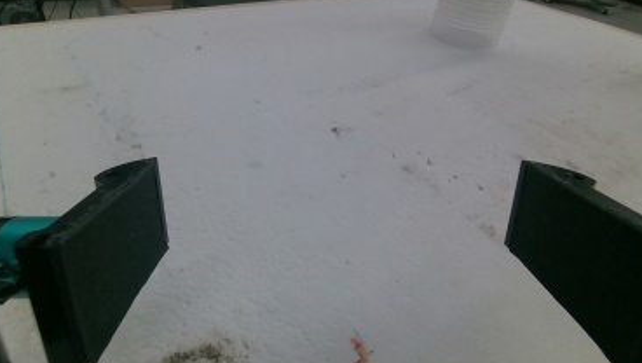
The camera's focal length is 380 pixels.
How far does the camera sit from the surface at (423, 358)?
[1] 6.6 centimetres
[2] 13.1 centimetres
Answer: 2
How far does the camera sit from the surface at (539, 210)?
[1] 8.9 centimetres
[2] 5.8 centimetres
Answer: 1
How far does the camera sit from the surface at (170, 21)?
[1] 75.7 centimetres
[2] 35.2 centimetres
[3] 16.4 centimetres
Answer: 2
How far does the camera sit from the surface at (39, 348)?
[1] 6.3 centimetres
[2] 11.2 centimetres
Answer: 2
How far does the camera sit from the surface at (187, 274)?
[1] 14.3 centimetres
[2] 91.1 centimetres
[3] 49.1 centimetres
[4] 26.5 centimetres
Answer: 1
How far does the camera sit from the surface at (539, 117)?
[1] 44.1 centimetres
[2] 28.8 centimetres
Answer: 2
